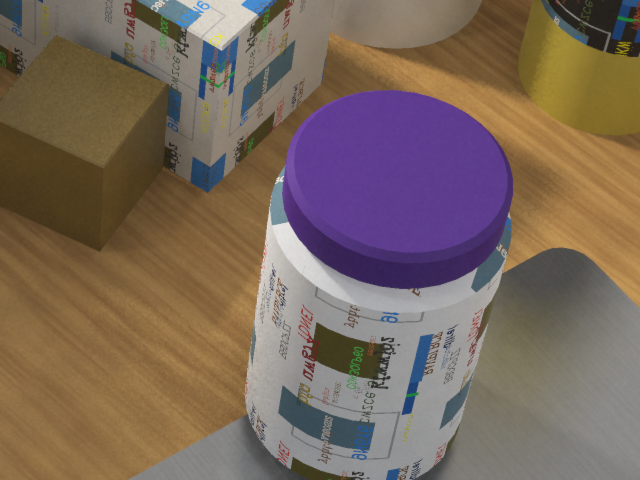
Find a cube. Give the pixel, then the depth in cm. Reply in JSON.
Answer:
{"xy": [80, 141], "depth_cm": 66.0}

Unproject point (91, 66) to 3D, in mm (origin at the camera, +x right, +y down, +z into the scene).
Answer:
(-74, -57, 681)

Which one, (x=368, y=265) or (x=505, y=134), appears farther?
(x=505, y=134)

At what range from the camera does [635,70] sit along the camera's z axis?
721mm

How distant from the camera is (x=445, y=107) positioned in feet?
1.924

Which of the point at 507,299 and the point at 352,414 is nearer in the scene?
the point at 352,414

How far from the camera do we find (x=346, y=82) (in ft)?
2.457

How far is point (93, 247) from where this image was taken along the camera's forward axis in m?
0.687

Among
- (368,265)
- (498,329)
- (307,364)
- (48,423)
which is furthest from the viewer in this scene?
(498,329)

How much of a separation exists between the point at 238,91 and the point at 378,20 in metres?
0.088

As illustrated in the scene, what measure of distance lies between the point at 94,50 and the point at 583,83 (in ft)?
0.560

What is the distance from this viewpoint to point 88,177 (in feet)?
2.171

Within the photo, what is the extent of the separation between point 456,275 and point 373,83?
0.654ft

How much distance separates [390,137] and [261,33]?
0.367ft

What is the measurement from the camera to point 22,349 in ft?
2.163

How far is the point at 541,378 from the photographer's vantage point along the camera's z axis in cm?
67.4

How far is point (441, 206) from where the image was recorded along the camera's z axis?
0.563 meters

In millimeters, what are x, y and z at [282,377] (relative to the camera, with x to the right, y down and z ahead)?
(-11, 40, 607)
